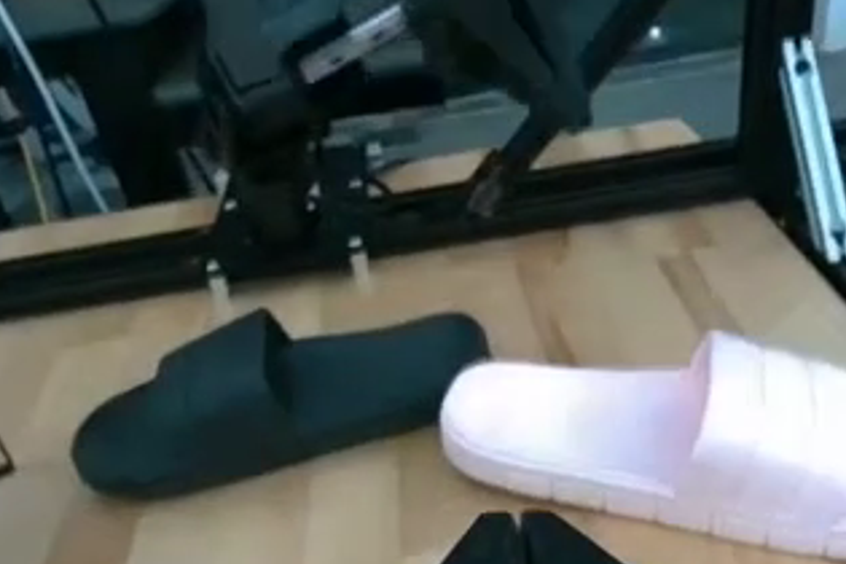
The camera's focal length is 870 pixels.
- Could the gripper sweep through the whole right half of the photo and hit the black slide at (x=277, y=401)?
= no
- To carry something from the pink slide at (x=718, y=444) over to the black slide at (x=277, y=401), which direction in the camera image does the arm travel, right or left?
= left
